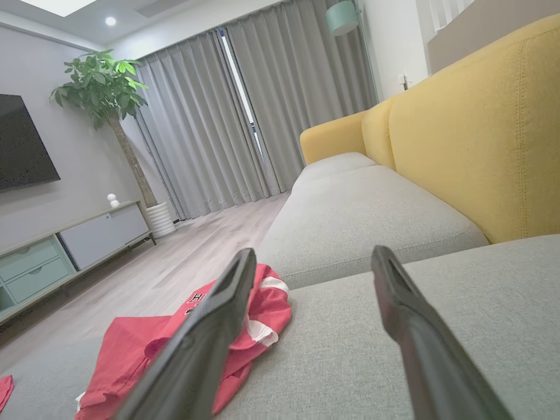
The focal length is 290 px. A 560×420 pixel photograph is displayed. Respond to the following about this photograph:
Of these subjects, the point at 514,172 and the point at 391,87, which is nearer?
the point at 514,172

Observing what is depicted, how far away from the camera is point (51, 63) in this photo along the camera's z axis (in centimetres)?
295.7

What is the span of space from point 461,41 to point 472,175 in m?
0.91

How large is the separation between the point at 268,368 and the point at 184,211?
4016 millimetres

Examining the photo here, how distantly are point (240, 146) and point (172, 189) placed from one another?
3.649 ft

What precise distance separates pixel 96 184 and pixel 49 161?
0.51m

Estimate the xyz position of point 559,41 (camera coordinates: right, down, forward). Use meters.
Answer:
(0.431, -0.266, 0.406)

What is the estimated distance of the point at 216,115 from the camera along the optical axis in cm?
371.3

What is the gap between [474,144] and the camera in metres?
0.56

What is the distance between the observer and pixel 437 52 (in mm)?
1414

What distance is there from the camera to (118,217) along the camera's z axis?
8.837 ft

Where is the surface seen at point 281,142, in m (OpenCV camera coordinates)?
(0.026, -0.829, 3.656)

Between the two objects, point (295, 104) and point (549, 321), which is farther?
point (295, 104)

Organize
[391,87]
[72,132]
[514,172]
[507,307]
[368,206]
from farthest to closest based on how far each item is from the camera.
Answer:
1. [72,132]
2. [391,87]
3. [368,206]
4. [514,172]
5. [507,307]

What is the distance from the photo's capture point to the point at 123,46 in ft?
11.92

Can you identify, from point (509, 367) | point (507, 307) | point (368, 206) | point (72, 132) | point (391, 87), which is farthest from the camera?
point (72, 132)

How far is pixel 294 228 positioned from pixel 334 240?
18.5cm

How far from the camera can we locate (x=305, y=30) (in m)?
3.31

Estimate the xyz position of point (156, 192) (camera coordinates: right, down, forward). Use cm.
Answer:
(-152.4, -20.6, 377.9)

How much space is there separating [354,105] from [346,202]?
285.9cm

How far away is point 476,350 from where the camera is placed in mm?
221

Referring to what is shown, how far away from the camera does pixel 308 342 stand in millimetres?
306

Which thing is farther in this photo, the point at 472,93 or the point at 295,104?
the point at 295,104
